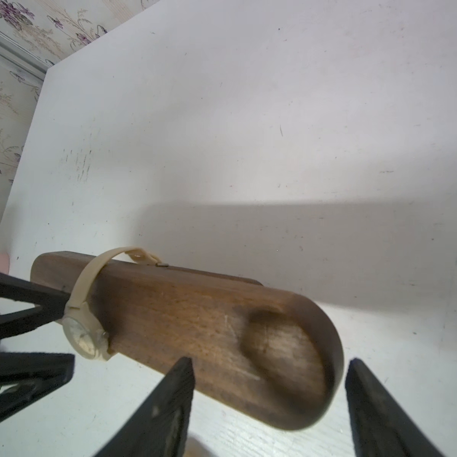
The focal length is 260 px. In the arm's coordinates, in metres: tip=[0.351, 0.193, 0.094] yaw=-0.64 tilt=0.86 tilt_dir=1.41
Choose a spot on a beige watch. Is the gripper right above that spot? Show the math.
Beige watch: pixel (85, 334)
Where the gripper would land: (266, 373)
Offset right in the picture ≈ -0.113 m
Offset up in the picture ≈ 0.007 m
Picture right, in the arm's axes = (cos(yaw), sin(yaw)) = (cos(-0.64), sin(-0.64)) = (0.802, -0.597)
Picture up, in the arm's axes = (-sin(yaw), cos(yaw)) = (0.597, 0.802)
Move = offset right · picture right + offset up · picture up = -0.113 · (0.802, -0.597) + 0.007 · (0.597, 0.802) = (-0.086, 0.073) m
New position = tip + move = (0.351, 0.193) + (-0.086, 0.073) = (0.265, 0.266) m
Length of the move = √((-0.086)² + 0.073²) = 0.113 m
Lined up (within 0.02 m)? 0.113 ≥ 0.02, so no
